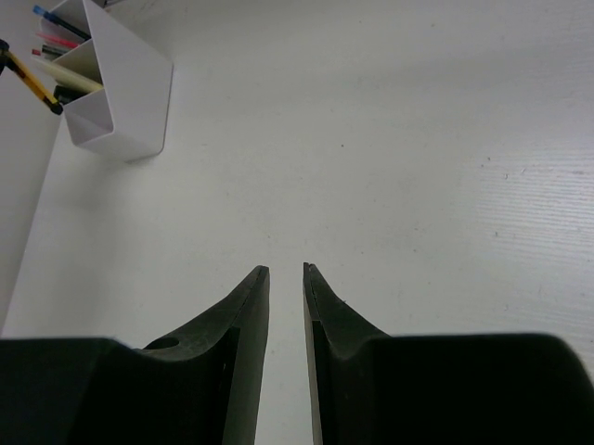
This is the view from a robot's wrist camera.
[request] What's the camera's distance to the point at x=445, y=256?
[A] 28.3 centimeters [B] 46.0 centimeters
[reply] A
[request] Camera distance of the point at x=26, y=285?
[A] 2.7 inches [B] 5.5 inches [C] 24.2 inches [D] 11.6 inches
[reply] C
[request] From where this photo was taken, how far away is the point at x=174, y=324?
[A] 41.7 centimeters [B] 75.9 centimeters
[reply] A
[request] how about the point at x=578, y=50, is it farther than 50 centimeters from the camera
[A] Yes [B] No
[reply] B
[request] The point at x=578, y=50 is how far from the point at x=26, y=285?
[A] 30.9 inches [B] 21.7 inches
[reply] A
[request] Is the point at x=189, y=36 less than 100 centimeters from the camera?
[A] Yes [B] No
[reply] A
